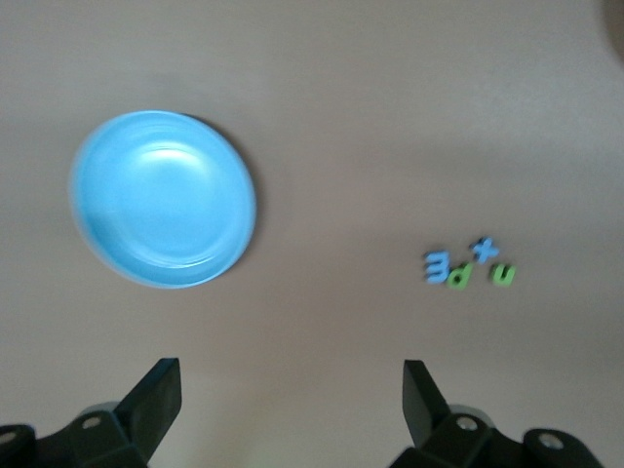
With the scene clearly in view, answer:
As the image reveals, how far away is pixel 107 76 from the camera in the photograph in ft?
1.310

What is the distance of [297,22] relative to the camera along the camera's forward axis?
1.250ft

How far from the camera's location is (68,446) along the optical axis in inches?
3.82

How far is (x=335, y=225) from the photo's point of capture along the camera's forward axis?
44.4 cm

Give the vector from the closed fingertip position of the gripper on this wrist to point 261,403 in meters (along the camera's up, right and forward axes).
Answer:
(-0.167, -0.064, 0.358)

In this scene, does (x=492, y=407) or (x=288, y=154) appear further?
(x=492, y=407)

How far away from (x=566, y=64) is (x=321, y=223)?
1.006ft

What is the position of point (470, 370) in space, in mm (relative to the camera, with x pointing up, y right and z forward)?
(-176, 207, 500)

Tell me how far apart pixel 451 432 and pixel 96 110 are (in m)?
0.457

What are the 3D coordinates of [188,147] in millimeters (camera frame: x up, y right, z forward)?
(99, -138, 411)

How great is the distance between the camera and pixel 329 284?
0.466m

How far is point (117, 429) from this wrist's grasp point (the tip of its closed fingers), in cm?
7.7

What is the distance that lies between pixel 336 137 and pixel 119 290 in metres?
0.328

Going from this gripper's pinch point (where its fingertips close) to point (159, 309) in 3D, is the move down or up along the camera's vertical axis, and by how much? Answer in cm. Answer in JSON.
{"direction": "down", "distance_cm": 2.9}

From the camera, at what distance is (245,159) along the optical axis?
0.422 metres

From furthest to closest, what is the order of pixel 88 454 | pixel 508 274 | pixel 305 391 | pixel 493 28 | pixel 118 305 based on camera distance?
pixel 305 391 → pixel 118 305 → pixel 508 274 → pixel 493 28 → pixel 88 454

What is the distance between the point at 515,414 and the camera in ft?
1.710

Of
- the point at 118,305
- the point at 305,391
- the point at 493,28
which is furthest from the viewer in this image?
the point at 305,391

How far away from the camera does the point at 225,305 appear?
47.7cm

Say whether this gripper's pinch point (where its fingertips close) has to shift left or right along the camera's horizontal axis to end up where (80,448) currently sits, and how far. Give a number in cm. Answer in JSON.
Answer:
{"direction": "left", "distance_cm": 4.8}

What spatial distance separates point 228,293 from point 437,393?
38.0 cm

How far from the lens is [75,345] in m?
0.499

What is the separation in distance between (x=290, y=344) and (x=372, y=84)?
329mm

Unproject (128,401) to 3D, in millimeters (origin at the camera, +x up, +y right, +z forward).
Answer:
(-51, -58, 117)

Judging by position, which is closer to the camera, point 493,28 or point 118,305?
point 493,28

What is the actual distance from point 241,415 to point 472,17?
0.562 m

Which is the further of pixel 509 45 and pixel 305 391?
pixel 305 391
